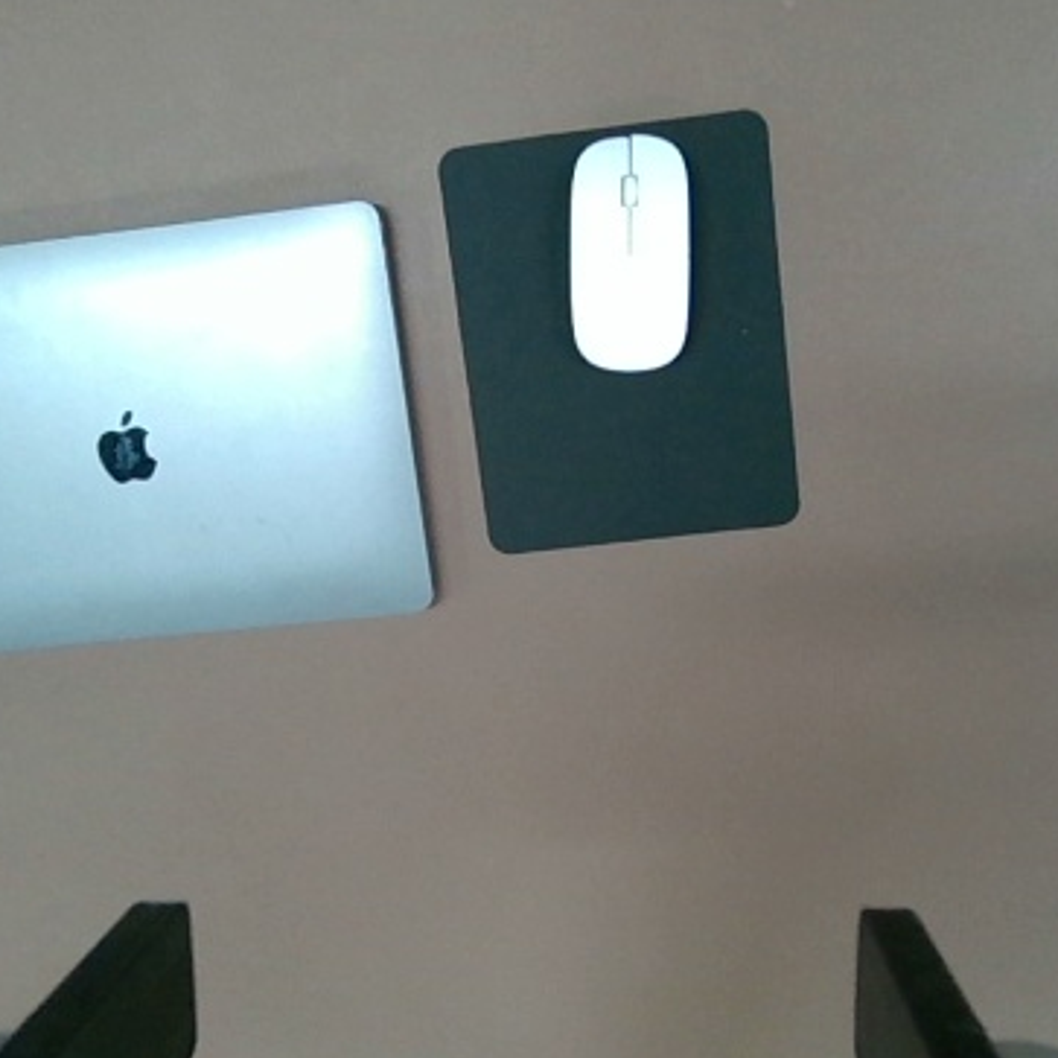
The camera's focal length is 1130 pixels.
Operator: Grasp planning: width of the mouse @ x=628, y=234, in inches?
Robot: approximately 2.2 inches
